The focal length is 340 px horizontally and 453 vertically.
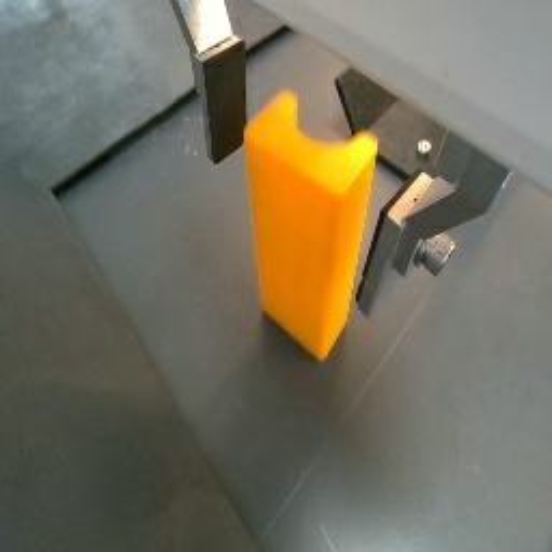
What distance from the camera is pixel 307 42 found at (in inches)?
14.45

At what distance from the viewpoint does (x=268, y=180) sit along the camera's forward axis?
143mm

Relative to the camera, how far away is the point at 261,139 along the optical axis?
0.14m

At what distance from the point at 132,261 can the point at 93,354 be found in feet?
0.26

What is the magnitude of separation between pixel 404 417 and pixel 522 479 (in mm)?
58

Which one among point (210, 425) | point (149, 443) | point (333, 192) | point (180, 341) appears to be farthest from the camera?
point (180, 341)

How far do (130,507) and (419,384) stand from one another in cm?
15.3

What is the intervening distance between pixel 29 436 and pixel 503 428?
0.22 m

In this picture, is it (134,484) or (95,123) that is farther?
(95,123)

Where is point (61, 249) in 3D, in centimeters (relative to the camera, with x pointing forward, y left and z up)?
(22.2, 13.8, 1.5)

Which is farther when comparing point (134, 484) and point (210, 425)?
point (210, 425)

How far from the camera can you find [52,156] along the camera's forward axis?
0.27 metres

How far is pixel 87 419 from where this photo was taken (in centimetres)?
14.6

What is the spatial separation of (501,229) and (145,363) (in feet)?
0.81

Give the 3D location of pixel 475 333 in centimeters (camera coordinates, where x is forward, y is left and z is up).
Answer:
(20.3, -12.5, -2.5)

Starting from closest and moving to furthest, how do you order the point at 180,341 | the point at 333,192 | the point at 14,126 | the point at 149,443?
the point at 333,192
the point at 149,443
the point at 180,341
the point at 14,126

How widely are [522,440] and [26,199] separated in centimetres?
33.0

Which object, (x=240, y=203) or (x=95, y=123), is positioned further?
(x=95, y=123)

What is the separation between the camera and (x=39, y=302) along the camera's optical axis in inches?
6.98

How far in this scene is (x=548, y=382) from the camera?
0.19 metres

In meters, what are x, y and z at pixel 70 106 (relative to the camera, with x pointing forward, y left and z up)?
(0.275, 0.164, 0.106)

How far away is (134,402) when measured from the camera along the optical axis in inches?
6.66

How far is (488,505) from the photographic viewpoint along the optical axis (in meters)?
0.16
